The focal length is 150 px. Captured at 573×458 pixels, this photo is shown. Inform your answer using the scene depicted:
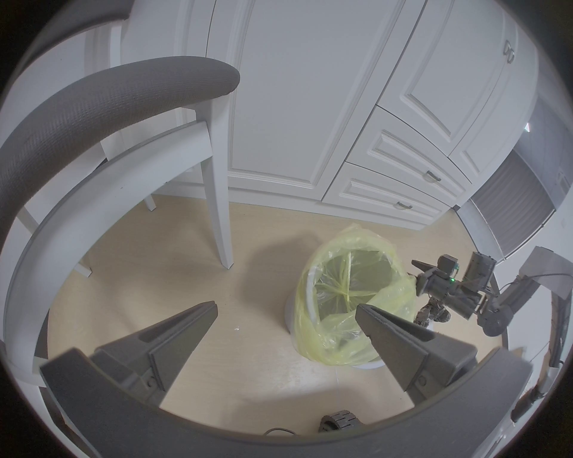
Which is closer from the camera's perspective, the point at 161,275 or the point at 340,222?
the point at 161,275

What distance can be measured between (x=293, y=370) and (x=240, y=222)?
0.48 m

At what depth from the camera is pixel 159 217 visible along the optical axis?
45.0cm

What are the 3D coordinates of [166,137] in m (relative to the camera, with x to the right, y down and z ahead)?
(-0.089, -0.069, 0.087)

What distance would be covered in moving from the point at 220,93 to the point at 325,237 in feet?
1.83

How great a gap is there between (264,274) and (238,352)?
0.744ft

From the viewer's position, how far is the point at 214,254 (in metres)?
0.44

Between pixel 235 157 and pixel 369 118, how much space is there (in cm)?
37.8

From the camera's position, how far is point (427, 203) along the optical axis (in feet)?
1.90

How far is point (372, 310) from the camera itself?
0.265ft

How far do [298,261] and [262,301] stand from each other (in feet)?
0.56

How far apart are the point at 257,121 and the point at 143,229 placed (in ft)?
1.63

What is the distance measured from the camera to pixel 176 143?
99mm

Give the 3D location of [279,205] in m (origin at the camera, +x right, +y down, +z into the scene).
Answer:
(-0.025, -0.095, 0.597)

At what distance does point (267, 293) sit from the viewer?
0.42 meters

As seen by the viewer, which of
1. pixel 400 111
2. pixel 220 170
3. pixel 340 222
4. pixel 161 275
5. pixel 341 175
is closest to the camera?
pixel 220 170

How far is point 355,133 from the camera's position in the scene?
35.3 centimetres

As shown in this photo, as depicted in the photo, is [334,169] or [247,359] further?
[334,169]

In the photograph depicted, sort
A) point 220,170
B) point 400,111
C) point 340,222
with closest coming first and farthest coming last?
1. point 220,170
2. point 400,111
3. point 340,222

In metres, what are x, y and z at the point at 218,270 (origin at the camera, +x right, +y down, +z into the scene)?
(-0.194, 0.118, 0.416)

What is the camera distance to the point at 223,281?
40.2 cm

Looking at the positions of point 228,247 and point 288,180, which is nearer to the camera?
point 228,247

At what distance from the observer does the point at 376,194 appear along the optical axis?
21.35 inches
